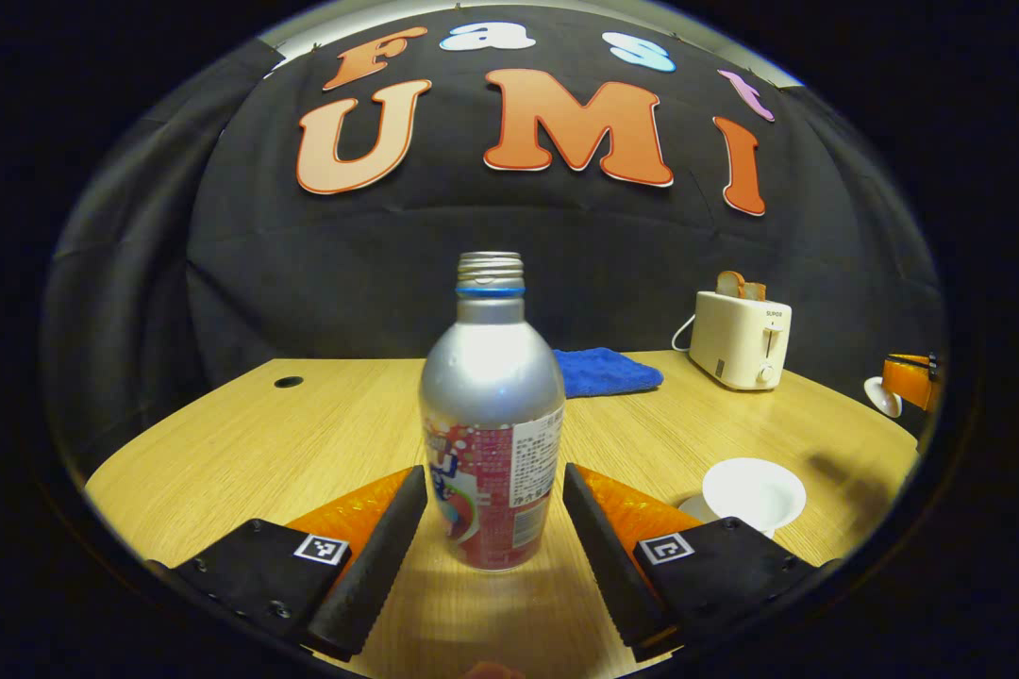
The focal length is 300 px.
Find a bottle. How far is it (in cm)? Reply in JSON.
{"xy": [490, 375], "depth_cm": 10.2}
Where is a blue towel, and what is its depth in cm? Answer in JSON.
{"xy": [603, 373], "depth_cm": 40.1}
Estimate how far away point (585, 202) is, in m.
0.448
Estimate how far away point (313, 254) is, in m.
0.466
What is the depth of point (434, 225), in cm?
46.1
